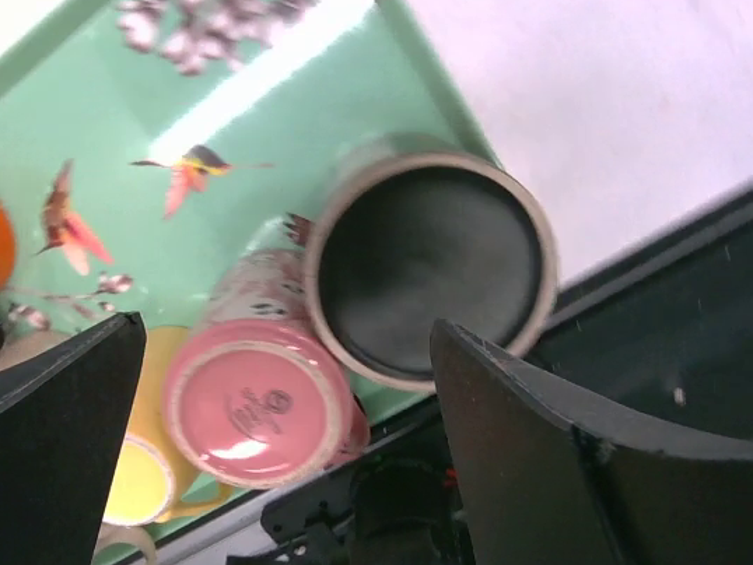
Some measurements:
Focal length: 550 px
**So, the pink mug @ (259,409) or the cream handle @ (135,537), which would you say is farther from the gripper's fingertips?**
The cream handle.

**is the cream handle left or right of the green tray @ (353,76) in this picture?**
Left.

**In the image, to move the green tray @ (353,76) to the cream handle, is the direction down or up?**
Down.

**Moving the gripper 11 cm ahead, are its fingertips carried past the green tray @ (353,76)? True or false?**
False.

